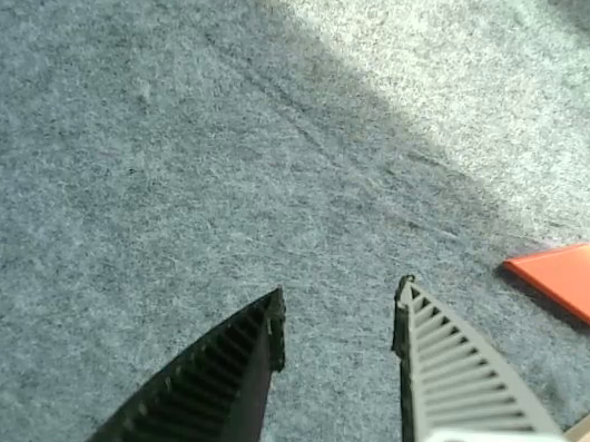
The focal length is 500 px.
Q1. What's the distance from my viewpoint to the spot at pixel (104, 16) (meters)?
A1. 0.187 meters or so.

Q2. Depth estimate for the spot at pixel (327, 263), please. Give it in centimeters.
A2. 18.7 centimeters from the camera.

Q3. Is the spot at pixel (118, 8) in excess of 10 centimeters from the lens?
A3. yep

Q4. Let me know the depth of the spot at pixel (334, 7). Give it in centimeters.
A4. That's 19.6 centimeters.

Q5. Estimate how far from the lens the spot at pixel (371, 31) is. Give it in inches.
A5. Estimated at 7.7 inches.

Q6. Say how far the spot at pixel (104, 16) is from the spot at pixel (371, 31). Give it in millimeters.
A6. Looks like 99 millimeters.

